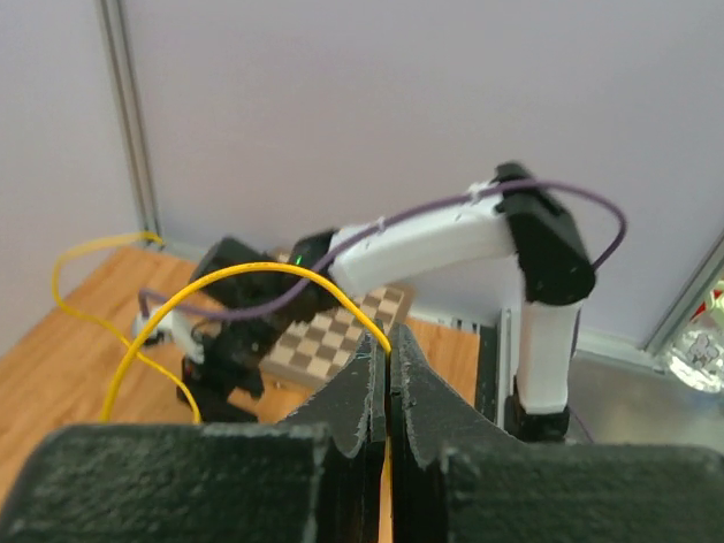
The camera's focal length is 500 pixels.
nearer of point (425, 23) and point (496, 352) ... point (425, 23)
distance between point (410, 321) and point (656, 403) (centimetres) ... 45.3
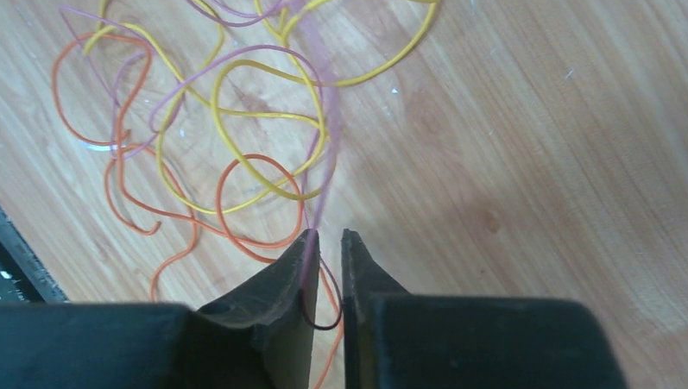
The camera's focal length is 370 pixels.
nearer of point (501, 19) and point (183, 158) ... point (501, 19)
distance between point (183, 158) and point (512, 89) (centimetres) ... 15.2
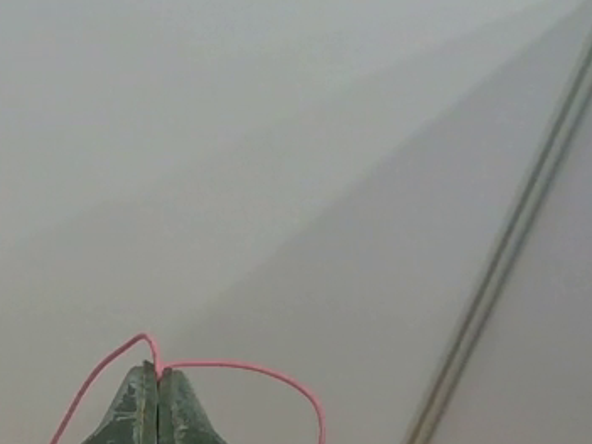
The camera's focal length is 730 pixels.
nearer of point (420, 416) and point (280, 297) ... point (280, 297)
distance between point (363, 434) and point (533, 179) (centimetres) ... 44.5
